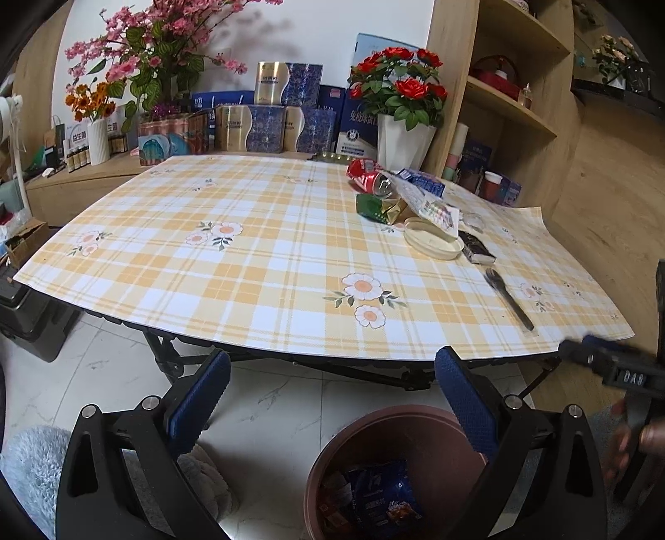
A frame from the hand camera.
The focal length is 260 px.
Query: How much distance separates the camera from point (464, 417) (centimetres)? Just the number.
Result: 7.3
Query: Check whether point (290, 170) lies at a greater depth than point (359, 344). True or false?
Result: True
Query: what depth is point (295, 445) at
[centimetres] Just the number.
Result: 51.3
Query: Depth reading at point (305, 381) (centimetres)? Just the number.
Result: 66.1
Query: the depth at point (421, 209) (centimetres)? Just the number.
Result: 35.2
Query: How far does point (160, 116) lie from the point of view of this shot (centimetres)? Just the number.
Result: 66.4
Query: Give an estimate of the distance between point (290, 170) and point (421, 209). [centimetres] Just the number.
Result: 30.1
